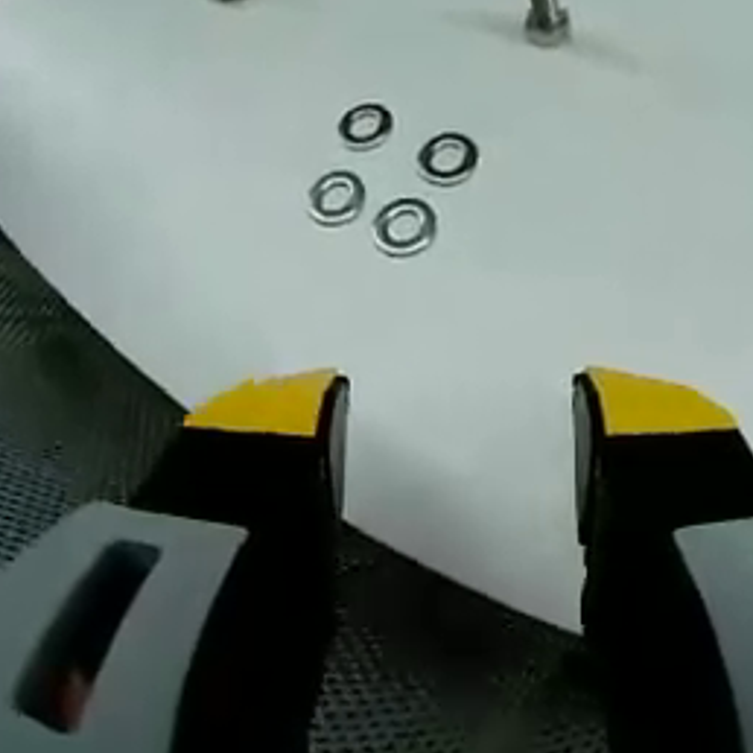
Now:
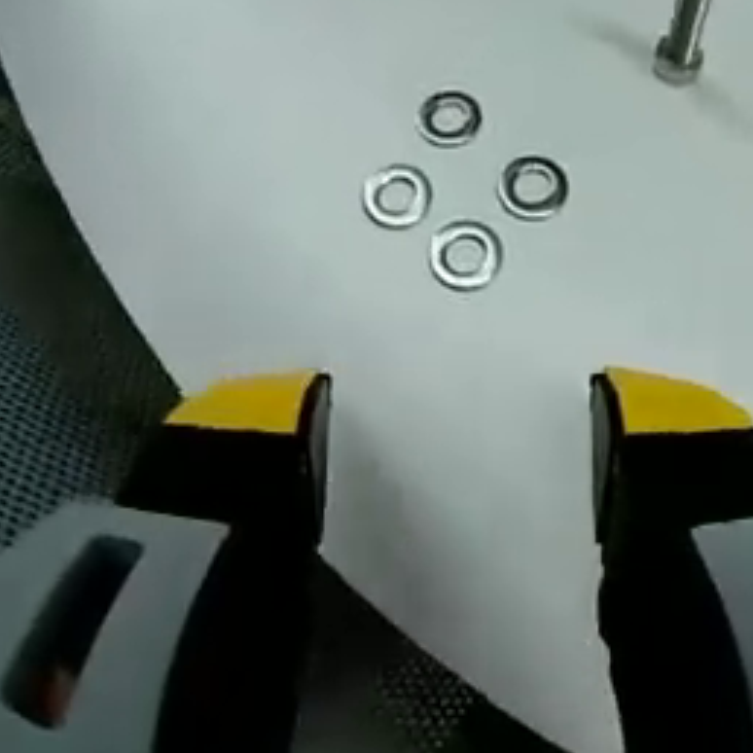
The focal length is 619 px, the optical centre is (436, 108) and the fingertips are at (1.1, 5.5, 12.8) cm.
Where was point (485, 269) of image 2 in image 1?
[423, 234]
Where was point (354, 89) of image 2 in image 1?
[275, 129]
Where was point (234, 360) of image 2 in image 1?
[228, 369]
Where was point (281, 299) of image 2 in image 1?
[255, 306]
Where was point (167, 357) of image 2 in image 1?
[166, 386]
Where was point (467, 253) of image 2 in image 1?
[404, 225]
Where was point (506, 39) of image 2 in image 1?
[399, 51]
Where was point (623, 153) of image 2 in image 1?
[525, 118]
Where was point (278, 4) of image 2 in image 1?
[200, 78]
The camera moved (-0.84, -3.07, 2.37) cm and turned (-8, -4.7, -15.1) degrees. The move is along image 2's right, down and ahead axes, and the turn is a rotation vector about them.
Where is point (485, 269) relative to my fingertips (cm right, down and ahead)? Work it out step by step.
In image 1: (423, 234)
Lens distortion: small
Without the rotation = (423, 234) rotated by (8, 4.7, 15.1) degrees = (452, 146)
Parallax in y = 146 - 269 = -123 px
Pixels from centre = 146 - 108 = 38 px
Depth = (focal length × move down - pixels from centre × move ahead) / parallax = (619 × (-3.07) - 38 × 2.37) / (-123) = (-1900.33 - 90.06) / (-123) = -1990.39 / (-123) = 16.2 cm
Right of the camera = (x - centre x) × depth / focal length = (485 - 436) × 16.2 / 619 = 1.3 cm
Down from the camera = (y - centre y) × depth / focal length = (269 - 108) × 16.2 / 619 = 4.2 cm
Offset = (right, down, depth) - fingertips = (1.3, 4.2, 16.2) - (1.1, 5.5, 12.8) = (0.2, -1.3, 3.4) cm
Between the fingers? no
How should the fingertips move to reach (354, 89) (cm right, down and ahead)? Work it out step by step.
In image 1: (275, 129)
Lens distortion: small
Without the rotation = (275, 129) rotated by (8, 4.7, 15.1) degrees = (338, 8)
Parallax in y = 8 - 89 = -81 px
Pixels from centre = 8 - 108 = -100 px
Depth = (focal length × move down - pixels from centre × move ahead) / parallax = (619 × (-3.07) - (-100) × 2.37) / (-81) = (-1900.33 - (-237)) / (-81) = -1663.33 / (-81) = 20.5 cm
Right of the camera = (x - centre x) × depth / focal length = (354 - 436) × 20.5 / 619 = -2.7 cm
Down from the camera = (y - centre y) × depth / focal length = (89 - 108) × 20.5 / 619 = -0.6 cm
Offset = (right, down, depth) - fingertips = (-2.7, -0.6, 20.5) - (1.1, 5.5, 12.8) = (-3.8, -6.1, 7.7) cm
Between the fingers? no
